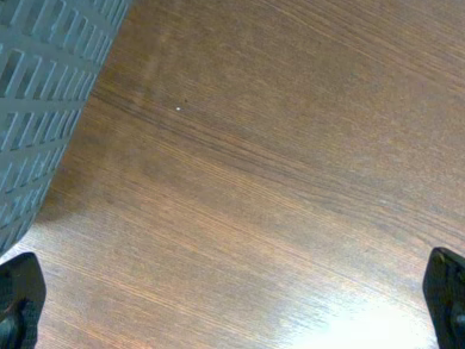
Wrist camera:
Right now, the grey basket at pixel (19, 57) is 18.7 centimetres from the gripper tips.
